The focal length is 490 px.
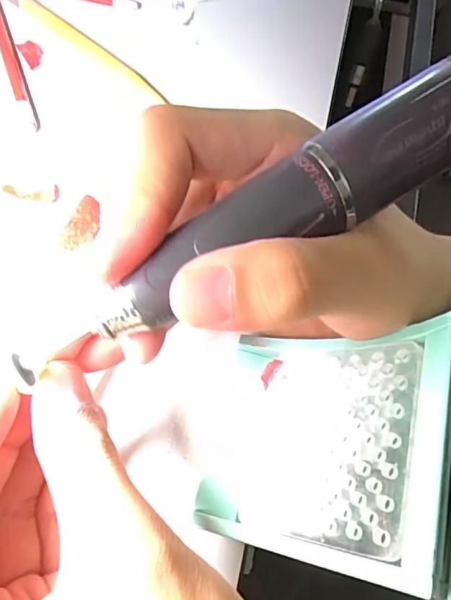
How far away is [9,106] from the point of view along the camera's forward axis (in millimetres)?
262

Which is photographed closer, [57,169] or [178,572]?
[178,572]

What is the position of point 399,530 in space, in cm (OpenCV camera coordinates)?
(4.6, 6.1, 12.9)

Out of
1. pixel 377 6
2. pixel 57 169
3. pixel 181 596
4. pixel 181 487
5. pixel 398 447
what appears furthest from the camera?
pixel 377 6

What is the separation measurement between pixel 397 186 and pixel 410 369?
0.055 m

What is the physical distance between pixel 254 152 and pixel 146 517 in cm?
10.4

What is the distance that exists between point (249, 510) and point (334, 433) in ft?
0.135

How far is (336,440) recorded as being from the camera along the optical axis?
0.522ft

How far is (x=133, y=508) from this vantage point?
4.92 inches

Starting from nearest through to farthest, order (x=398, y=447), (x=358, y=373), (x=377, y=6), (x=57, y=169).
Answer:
(x=398, y=447)
(x=358, y=373)
(x=57, y=169)
(x=377, y=6)

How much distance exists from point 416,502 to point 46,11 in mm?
324

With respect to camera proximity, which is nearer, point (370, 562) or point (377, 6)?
point (370, 562)

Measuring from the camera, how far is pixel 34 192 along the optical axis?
0.243 m

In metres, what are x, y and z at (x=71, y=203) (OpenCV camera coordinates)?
(-0.076, -0.048, 0.243)

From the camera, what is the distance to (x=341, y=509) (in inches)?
5.72

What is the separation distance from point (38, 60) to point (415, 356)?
26.1 cm

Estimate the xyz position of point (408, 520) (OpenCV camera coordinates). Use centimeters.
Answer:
(4.8, 5.8, 12.8)

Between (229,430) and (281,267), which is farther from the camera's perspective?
(229,430)

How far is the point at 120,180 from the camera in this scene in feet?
0.805

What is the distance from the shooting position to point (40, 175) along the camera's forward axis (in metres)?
0.247

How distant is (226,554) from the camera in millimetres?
169

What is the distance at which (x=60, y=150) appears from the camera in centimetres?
25.7
